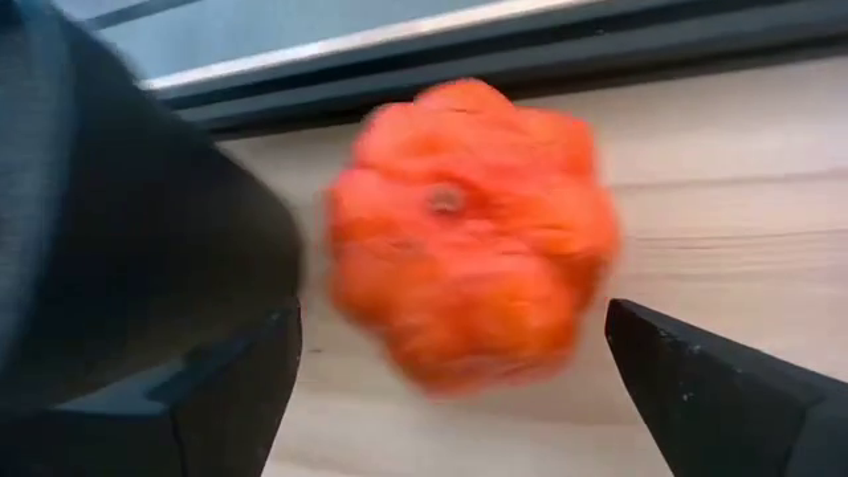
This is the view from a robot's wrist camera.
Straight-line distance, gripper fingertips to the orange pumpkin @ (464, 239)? roughly 1 inch
